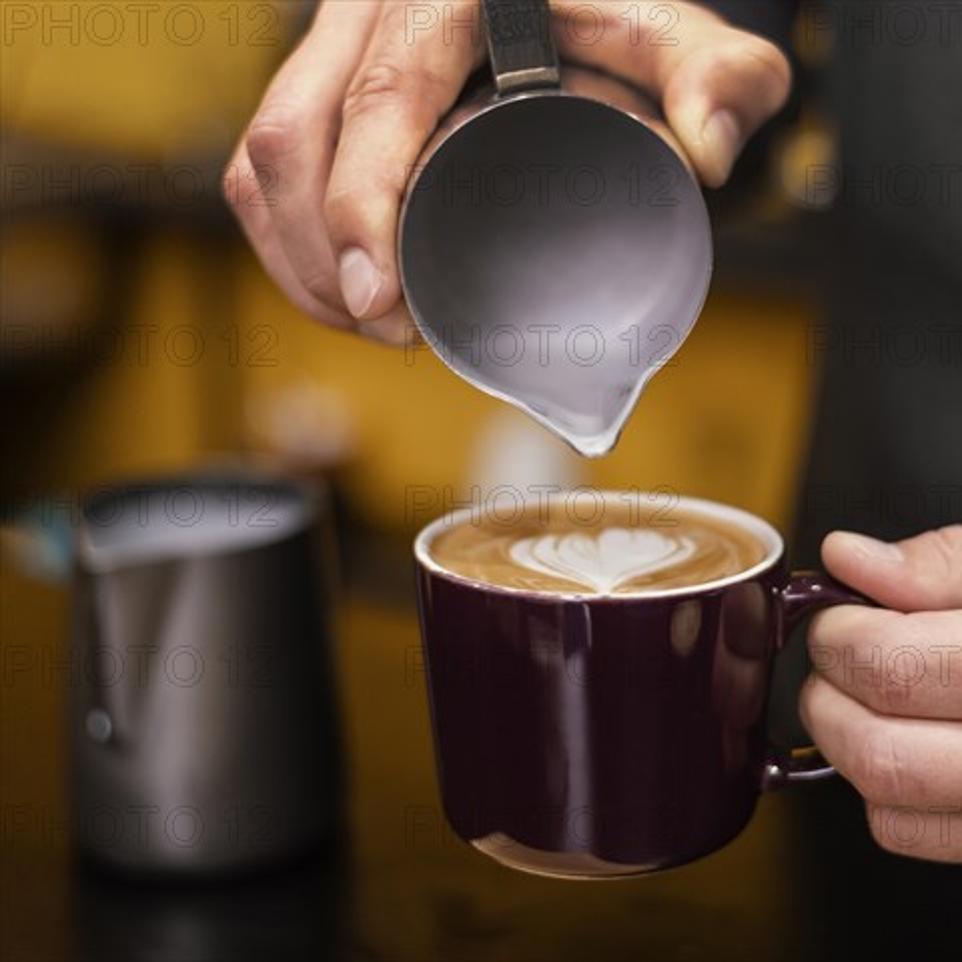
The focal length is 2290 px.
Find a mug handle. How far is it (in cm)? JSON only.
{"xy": [788, 620], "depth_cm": 55.9}
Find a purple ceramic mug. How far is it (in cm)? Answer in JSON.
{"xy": [612, 708], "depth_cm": 52.7}
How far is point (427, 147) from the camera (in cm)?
57.1
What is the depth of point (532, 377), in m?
0.595
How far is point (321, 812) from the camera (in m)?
0.610
